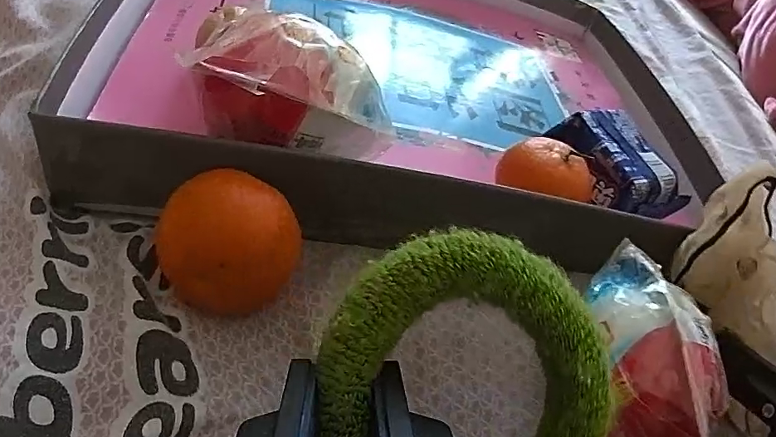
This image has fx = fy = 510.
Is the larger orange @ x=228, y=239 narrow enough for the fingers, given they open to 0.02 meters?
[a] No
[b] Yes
a
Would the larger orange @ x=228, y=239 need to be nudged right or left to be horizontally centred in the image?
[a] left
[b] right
b
